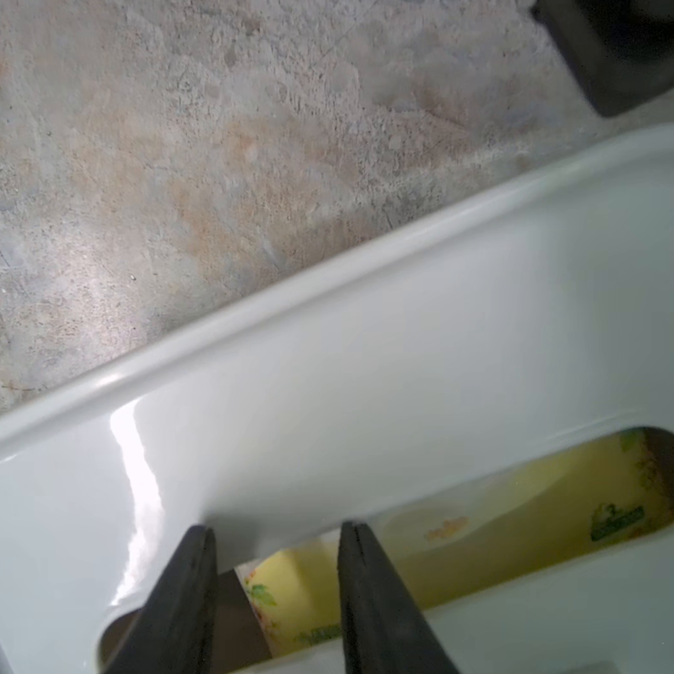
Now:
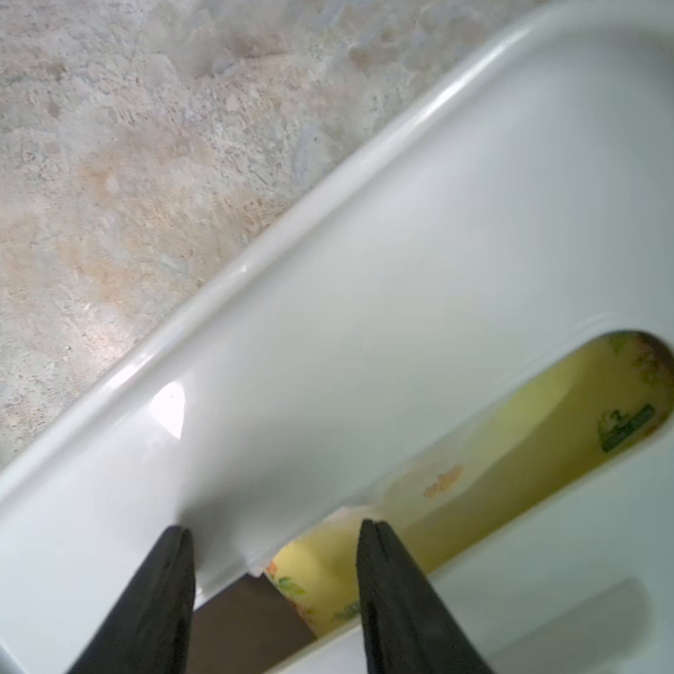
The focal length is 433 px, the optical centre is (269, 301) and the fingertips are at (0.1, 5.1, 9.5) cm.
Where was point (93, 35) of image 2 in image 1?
[300, 15]
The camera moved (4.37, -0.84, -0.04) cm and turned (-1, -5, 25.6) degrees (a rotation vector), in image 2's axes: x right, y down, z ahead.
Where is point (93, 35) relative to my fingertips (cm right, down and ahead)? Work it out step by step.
Same point in image 1: (300, 15)
Lens distortion: small, but non-square pixels can throw off triangulation
Depth by eye ~ 15.2 cm
Right of the camera ~ -6.2 cm
Down from the camera ~ -8.7 cm
From the fingertips = (right, down, depth) - fingertips = (-6.2, -8.7, 15.2) - (0.1, 5.1, 9.5) = (-6.3, -13.8, 5.7) cm
Is that point where the fingertips would close? no
